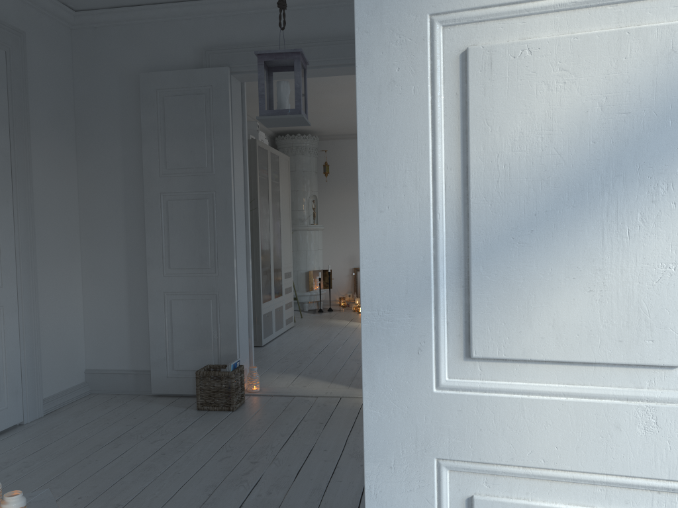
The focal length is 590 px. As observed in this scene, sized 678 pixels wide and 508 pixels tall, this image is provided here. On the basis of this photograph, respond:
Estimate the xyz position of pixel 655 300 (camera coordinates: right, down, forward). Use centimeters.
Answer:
(46, 5, 85)

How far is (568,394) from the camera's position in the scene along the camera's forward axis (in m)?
0.90

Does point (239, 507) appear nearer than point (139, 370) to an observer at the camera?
Yes

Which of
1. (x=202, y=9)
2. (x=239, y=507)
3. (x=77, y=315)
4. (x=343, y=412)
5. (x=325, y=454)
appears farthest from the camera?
(x=77, y=315)

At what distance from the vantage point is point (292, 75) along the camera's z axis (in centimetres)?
277

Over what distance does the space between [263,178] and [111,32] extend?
6.69 ft

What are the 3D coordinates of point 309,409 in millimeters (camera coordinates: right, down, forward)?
(-196, 963, 3913)

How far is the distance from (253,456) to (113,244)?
7.04 ft

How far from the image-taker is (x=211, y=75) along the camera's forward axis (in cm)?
412

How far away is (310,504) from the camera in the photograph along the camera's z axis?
2509 mm

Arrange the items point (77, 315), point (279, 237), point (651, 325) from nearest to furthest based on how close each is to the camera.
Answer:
point (651, 325)
point (77, 315)
point (279, 237)

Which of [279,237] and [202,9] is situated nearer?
[202,9]

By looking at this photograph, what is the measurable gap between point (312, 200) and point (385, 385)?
27.8ft

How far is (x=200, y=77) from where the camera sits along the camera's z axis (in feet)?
13.6

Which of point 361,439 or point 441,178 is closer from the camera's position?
point 441,178

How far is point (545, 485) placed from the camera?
921 mm

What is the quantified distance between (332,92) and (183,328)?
372 cm

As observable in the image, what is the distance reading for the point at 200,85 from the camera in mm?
4133

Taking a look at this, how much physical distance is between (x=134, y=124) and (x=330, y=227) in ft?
18.6

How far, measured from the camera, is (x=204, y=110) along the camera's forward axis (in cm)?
414

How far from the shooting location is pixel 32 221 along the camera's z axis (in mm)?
3810

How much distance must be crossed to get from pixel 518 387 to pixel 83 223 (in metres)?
4.16

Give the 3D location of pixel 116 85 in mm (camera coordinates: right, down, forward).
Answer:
(-1639, -1319, 4320)
